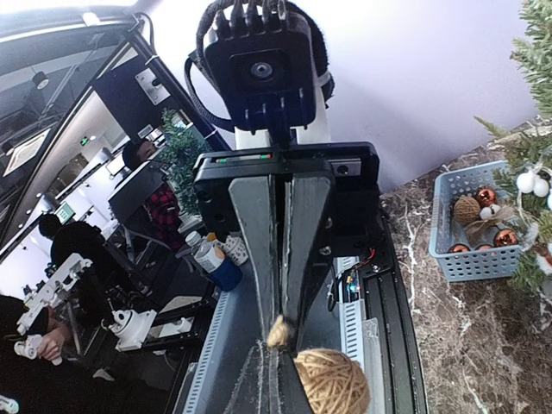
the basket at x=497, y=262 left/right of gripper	right
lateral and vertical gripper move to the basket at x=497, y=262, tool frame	right: 33.7 cm, then down: 13.4 cm
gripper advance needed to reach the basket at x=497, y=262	21.2 cm
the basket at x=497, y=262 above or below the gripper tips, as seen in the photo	above
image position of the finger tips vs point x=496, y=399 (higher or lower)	higher
